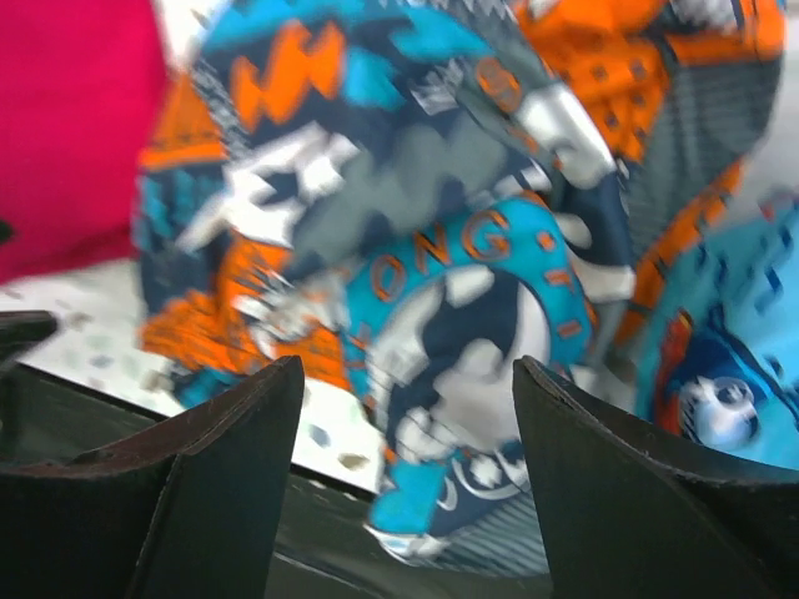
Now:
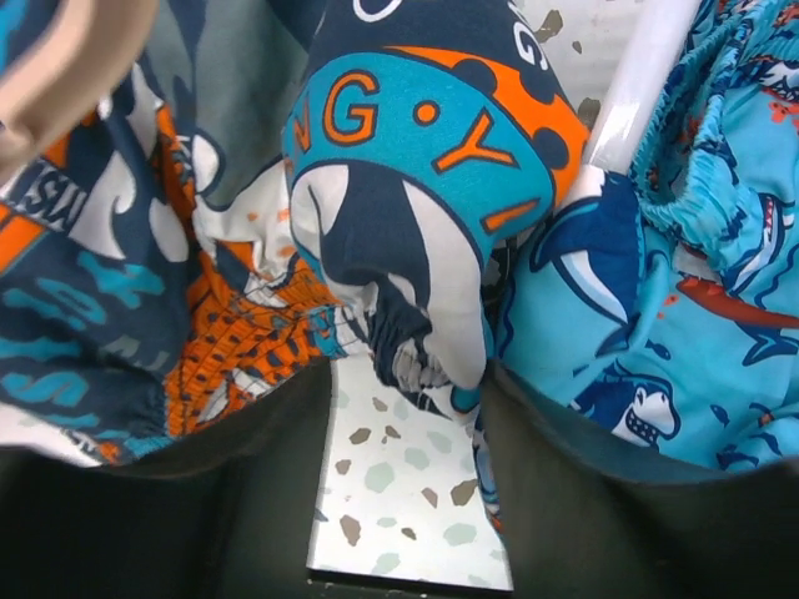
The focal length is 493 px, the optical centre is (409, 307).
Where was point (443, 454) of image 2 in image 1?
hidden
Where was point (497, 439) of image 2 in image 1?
on the gripper
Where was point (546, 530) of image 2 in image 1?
on the gripper
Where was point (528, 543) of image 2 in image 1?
on the gripper
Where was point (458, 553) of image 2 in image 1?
hidden
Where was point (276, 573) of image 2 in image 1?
on the gripper
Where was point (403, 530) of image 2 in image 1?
hidden
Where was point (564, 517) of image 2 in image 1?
on the gripper
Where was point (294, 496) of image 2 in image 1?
on the gripper
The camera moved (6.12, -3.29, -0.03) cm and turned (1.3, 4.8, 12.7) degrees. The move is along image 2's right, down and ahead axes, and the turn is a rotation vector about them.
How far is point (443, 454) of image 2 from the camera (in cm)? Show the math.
In image 1: hidden, so can't triangulate
Estimated depth ~ 28.0 cm
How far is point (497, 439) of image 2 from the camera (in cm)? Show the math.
In image 1: it moves with the camera, so can't triangulate
Estimated depth ~ 11.7 cm
